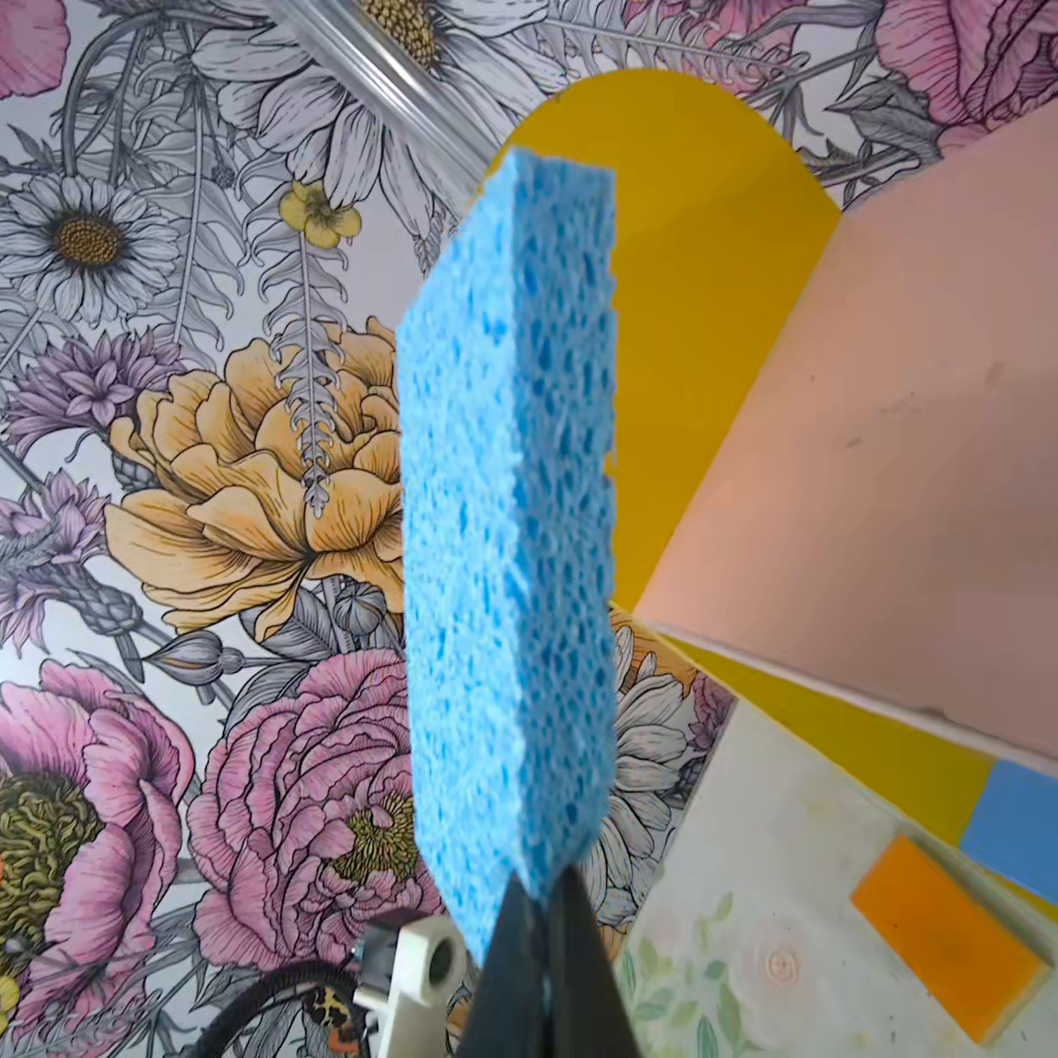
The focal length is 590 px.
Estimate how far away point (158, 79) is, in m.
0.508
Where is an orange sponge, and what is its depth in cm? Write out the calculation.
Location: (970, 960)
Endpoints: (913, 971), (978, 901)
Span in pixels = √((978 − 913)² + (971 − 901)²) = 96 px
Actual span ≈ 6.7 cm
Depth = focal length × actual span / span in pixels = 590 × 6.7 / 96 = 41.2 cm
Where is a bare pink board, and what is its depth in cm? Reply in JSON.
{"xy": [1046, 512], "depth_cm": 12.7}
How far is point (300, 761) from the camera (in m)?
0.584
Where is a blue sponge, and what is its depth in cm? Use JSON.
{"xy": [505, 336], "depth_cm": 7.7}
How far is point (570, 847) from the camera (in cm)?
8.1
